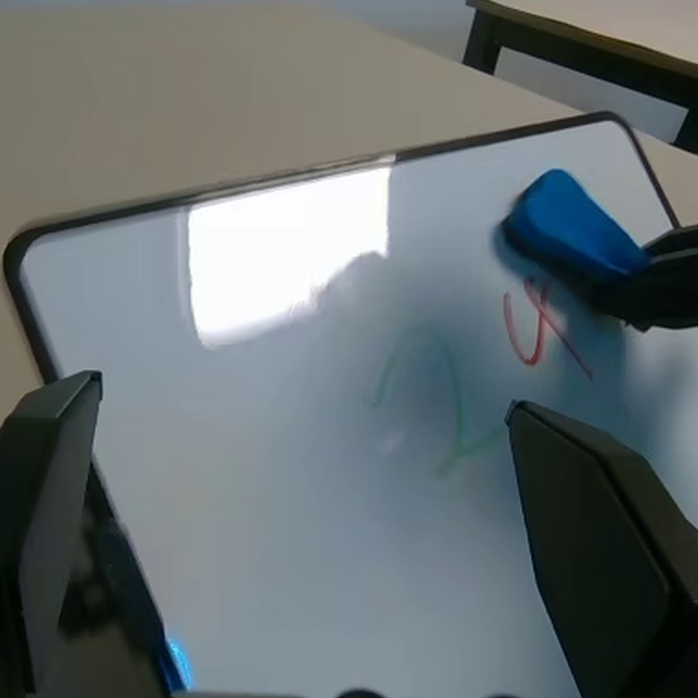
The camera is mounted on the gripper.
the blue eraser near (561, 228) size along longest axis: 0.032 metres.
width (the blue eraser near (561, 228)): 0.020 metres.
the blue eraser near (561, 228) depth estimate: 0.185 metres.
